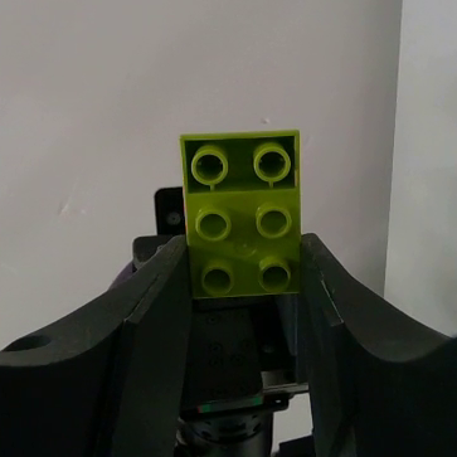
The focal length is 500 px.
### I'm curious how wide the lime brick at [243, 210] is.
Around 3.3 cm

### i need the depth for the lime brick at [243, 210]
Around 14.1 cm

